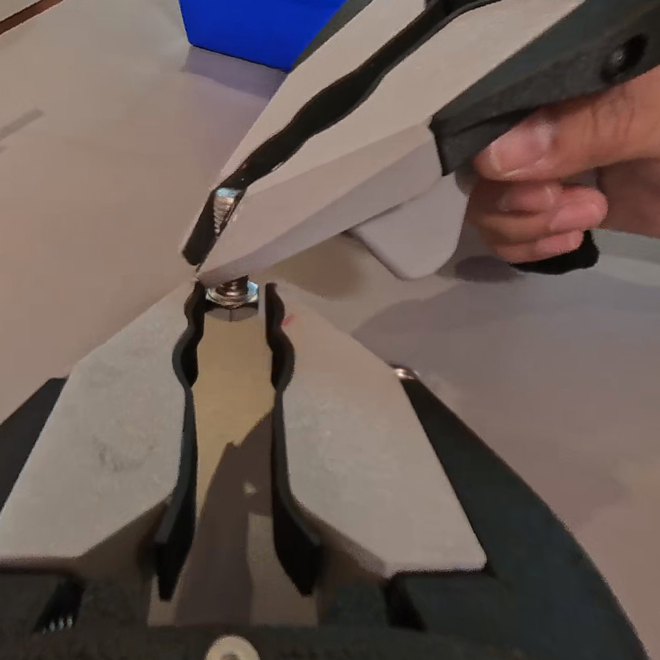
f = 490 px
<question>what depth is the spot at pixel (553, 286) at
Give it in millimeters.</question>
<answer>The depth is 249 mm.</answer>
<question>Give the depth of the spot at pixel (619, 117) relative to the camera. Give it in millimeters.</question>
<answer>About 136 mm from the camera.</answer>
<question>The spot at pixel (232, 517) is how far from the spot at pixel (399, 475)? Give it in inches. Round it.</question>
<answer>~4 in</answer>
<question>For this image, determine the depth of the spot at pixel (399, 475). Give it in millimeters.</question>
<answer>Maybe 79 mm.</answer>
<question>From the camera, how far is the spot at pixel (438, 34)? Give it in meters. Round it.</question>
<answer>0.12 m or so.</answer>
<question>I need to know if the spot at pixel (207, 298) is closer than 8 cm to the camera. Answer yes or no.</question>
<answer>no</answer>
